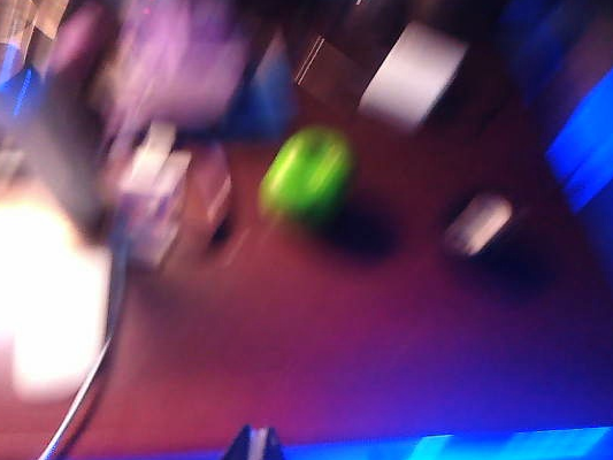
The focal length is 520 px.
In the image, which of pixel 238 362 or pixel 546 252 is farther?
pixel 546 252

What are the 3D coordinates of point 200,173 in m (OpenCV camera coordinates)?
(-0.112, -0.060, 0.550)

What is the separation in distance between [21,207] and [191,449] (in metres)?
0.29

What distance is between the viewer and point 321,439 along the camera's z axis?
0.42 m

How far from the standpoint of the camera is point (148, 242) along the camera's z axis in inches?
19.53

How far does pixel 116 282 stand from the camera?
475 millimetres

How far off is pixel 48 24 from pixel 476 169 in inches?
21.29

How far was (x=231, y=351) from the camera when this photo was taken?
45.0cm

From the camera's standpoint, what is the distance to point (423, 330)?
1.548ft

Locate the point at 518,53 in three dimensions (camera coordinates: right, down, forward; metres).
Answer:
(0.283, -0.237, 0.701)

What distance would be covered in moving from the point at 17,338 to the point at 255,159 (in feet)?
0.92

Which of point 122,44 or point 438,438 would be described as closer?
point 438,438

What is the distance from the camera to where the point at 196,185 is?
21.30 inches

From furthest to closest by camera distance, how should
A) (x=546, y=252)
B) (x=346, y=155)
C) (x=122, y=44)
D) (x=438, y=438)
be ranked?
(x=122, y=44)
(x=346, y=155)
(x=546, y=252)
(x=438, y=438)

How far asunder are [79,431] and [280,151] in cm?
32.9

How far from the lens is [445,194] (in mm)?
559

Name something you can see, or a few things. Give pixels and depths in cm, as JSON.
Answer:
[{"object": "apple", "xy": [308, 174], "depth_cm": 47.6}, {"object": "cap", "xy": [481, 224], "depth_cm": 51.7}]

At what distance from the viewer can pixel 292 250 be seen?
1.666 ft
